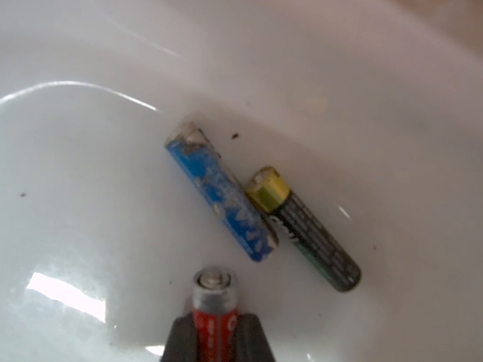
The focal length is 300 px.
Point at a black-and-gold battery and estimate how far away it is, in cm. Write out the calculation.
Location: (268, 190)
Edges: (255, 175), (352, 288)
Span in pixels = √((352 - 255)² + (288 - 175)²) = 149 px
Actual span ≈ 4.5 cm
Distance from the camera = focal length · actual span / span in pixels = 300 · 4.5 / 149 = 9.1 cm
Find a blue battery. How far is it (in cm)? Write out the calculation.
Location: (188, 145)
Edges: (176, 129), (269, 254)
Span in pixels = √((269 - 176)² + (254 - 129)²) = 156 px
Actual span ≈ 4.2 cm
Distance from the camera = focal length · actual span / span in pixels = 300 · 4.2 / 156 = 8.1 cm
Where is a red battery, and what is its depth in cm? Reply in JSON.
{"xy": [215, 281], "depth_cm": 9.2}
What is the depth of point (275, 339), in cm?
10.5
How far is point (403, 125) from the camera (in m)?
0.096
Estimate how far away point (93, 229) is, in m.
0.089
